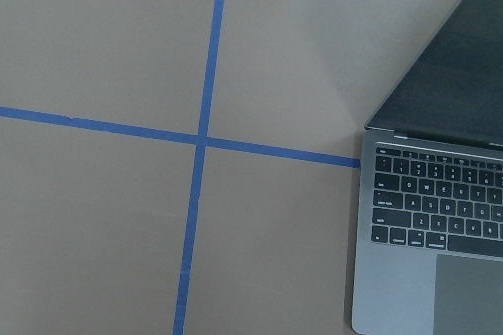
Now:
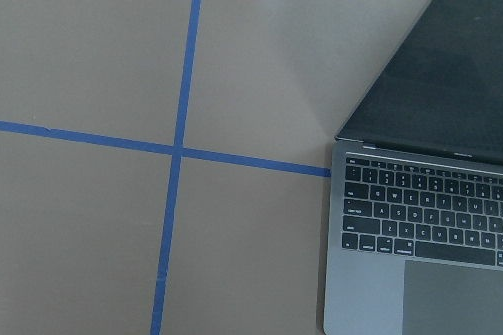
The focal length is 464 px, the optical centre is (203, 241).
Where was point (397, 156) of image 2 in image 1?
[429, 146]
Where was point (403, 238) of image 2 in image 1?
[435, 231]
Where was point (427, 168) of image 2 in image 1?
[461, 159]
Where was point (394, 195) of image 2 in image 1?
[426, 187]
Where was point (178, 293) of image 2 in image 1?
[202, 286]
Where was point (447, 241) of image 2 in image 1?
[481, 235]
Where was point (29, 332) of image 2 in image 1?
[52, 325]
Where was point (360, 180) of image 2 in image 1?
[391, 171]
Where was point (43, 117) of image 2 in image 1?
[65, 106]
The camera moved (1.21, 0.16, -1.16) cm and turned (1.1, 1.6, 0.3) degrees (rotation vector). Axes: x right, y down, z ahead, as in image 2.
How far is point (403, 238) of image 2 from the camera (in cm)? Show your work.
In image 1: (435, 231)
Lens distortion: small
Without the rotation = (435, 231) rotated by (-1.1, -1.6, -0.3) degrees = (419, 239)
Shift in x = 419 − 403 = 16 px
Pixels from centre = 419 − 203 = 216 px
Depth = (focal length × move right − pixels from centre × move ahead) ÷ shift = (464 × 1.21 − 216 × (-1.16)) ÷ 16 = (561.44 − (-250.56)) ÷ 16 = 812 ÷ 16 = 50.8 cm
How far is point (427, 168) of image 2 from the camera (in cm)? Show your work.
In image 1: (461, 159)
Lens distortion: small
Without the rotation = (461, 159) rotated by (-1.1, -1.6, -0.3) degrees = (443, 168)
Shift in x = 443 − 427 = 16 px
Pixels from centre = 443 − 203 = 240 px
Depth = (focal length × move right − pixels from centre × move ahead) ÷ shift = (464 × 1.21 − 240 × (-1.16)) ÷ 16 = (561.44 − (-278.4)) ÷ 16 = 839.84 ÷ 16 = 52.5 cm
